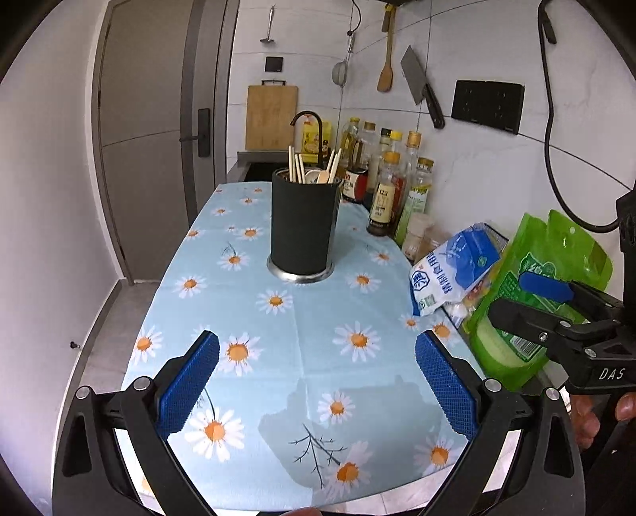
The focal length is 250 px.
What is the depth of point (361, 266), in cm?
45.8
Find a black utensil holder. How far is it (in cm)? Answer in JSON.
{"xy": [303, 210], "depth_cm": 33.7}
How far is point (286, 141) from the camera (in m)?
1.177
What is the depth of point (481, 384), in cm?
6.6
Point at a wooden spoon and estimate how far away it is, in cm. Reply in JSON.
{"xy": [385, 83], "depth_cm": 60.5}
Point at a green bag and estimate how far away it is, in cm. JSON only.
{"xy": [504, 362], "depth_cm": 24.2}
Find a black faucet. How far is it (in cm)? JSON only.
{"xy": [301, 113], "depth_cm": 95.0}
